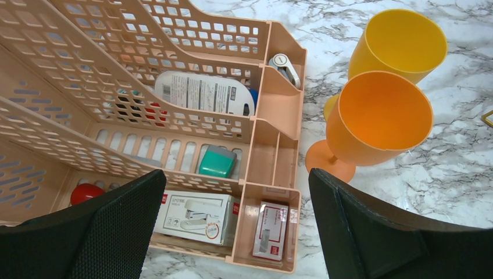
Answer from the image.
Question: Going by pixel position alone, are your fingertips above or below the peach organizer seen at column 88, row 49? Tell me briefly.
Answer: The fingertips appear below the peach organizer seen at column 88, row 49 in the image.

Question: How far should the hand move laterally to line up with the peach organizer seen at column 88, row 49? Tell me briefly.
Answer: Maybe 14.0 cm left.

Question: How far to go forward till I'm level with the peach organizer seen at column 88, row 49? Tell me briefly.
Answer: 13.2 cm along the approach axis.

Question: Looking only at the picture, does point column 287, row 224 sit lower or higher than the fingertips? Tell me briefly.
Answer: Point column 287, row 224 is lower in the picture.

